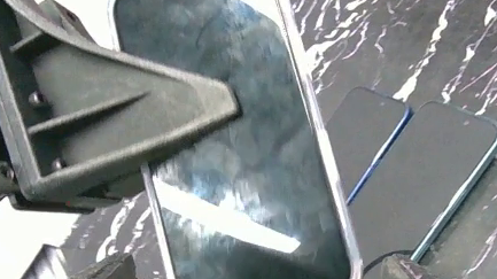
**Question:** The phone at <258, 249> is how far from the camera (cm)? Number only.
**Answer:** 18.6

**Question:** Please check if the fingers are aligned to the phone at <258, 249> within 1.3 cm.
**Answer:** No.

